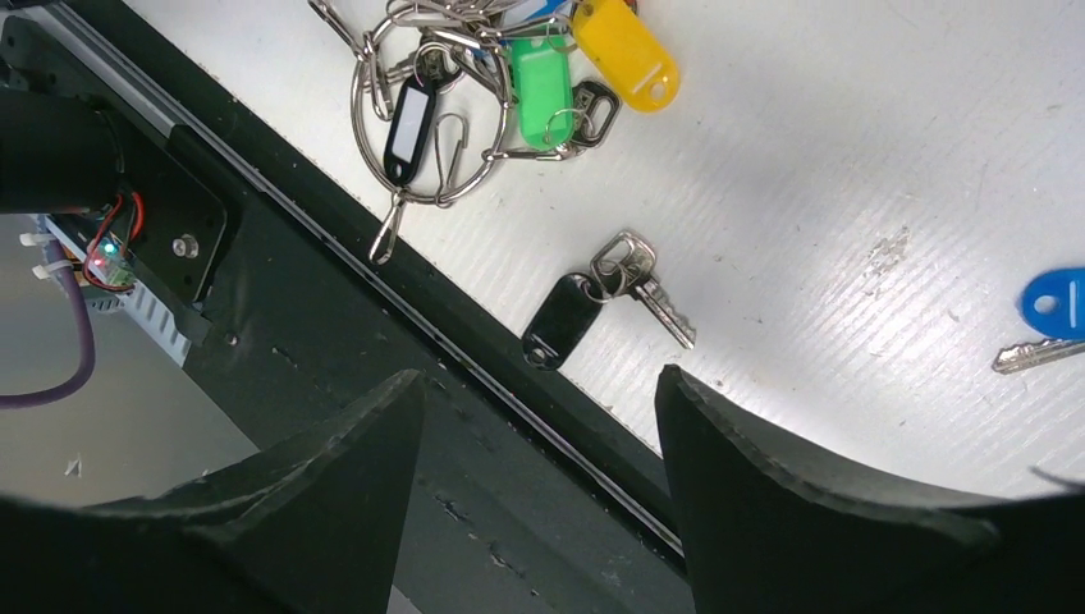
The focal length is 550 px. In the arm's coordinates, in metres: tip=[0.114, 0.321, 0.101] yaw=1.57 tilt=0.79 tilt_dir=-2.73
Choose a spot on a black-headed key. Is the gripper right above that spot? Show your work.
Black-headed key: pixel (563, 321)
Spot straight below the gripper: (619, 321)
Offset right in the picture ≈ -0.023 m
Offset up in the picture ≈ 0.000 m
Picture right, in the arm's axes = (cos(yaw), sin(yaw)) = (cos(1.57), sin(1.57)) = (0.001, 1.000)
Picture up, in the arm's axes = (-sin(yaw), cos(yaw)) = (-1.000, 0.001)
Move = offset right · picture right + offset up · picture up = -0.023 · (0.001, 1.000) + 0.000 · (-1.000, 0.001) = (0.000, -0.023) m
Goal = tip + move = (0.114, 0.321) + (0.000, -0.023) = (0.114, 0.298) m
Length of the move = √(0.000² + (-0.023)²) = 0.023 m
Lined up (within 0.02 m)? 0.023 ≥ 0.02, so no
